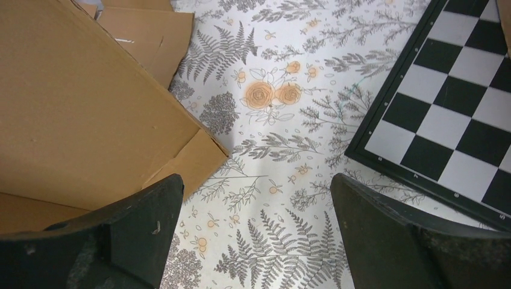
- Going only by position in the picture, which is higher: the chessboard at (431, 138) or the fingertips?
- The chessboard at (431, 138)
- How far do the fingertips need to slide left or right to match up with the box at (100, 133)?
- 14.4 cm to the left
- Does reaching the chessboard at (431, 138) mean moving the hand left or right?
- Right
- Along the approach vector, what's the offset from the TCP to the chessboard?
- About 8.7 cm
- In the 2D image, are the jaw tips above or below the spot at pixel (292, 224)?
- Above
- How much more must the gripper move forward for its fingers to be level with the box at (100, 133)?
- About 7.9 cm
